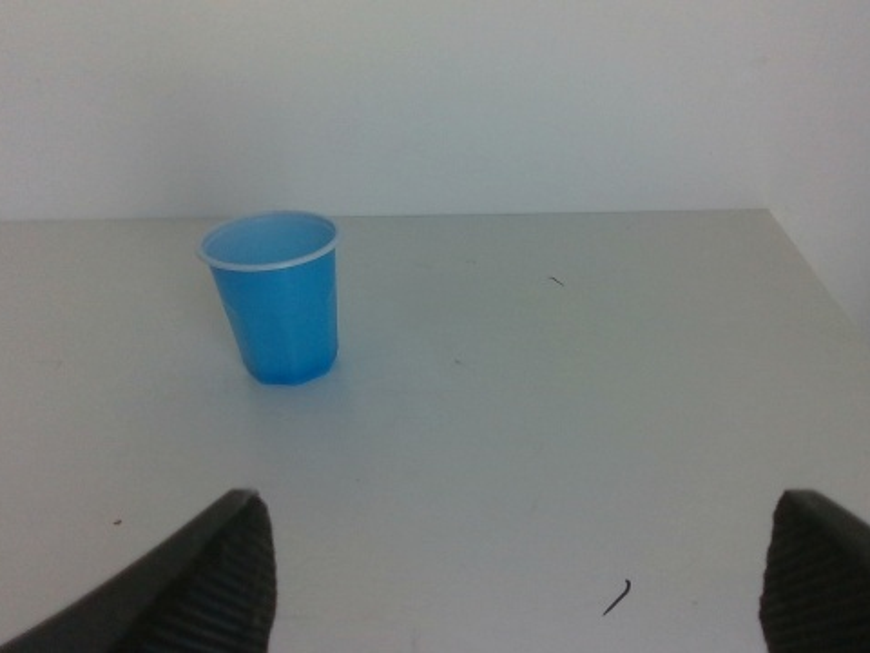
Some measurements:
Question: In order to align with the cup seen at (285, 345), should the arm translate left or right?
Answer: Looks like left.

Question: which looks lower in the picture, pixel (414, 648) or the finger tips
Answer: In the picture, pixel (414, 648) appears lower than the finger tips.

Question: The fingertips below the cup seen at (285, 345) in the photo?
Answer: Yes.

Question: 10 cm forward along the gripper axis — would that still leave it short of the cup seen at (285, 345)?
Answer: yes

